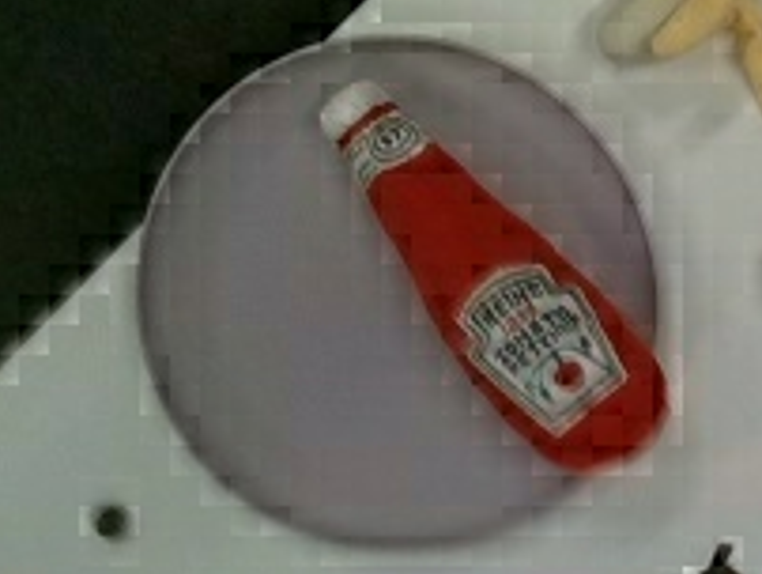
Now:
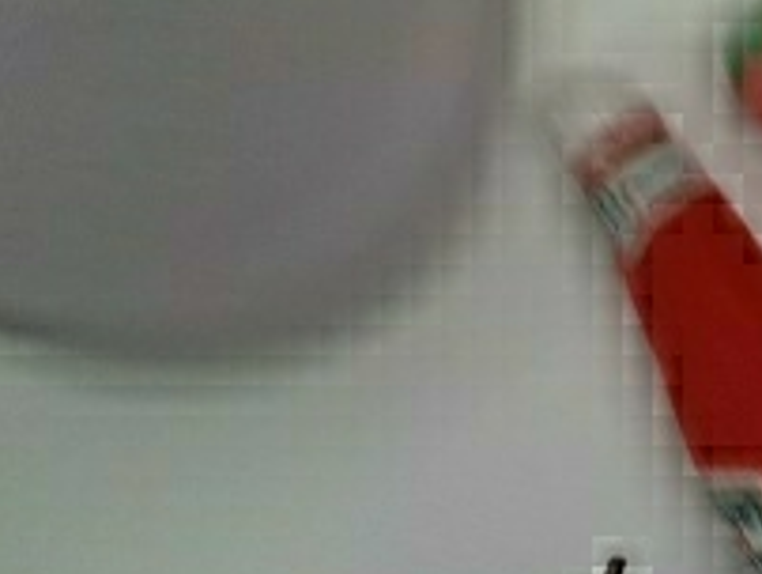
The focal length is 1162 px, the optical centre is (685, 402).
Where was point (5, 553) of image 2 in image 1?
[115, 471]
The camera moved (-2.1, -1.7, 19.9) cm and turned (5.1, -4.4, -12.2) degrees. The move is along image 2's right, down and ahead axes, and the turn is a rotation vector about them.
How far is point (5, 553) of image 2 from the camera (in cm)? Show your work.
Same point in image 1: (115, 471)
Lens distortion: small
With the camera's turn undone = (115, 471) rotated by (-5.1, 4.4, 12.2) degrees = (207, 461)
Shift in x = 207 − 5 = 202 px
Pixels from centre = 207 − 685 = -478 px
Depth = (focal length × move right − pixels from centre × move ahead) / shift = (1162 × (-2.1) − (-478) × 19.9) / 202 = (-2440.2 − (-9512.2)) / 202 = 7072 / 202 = 35.0 cm
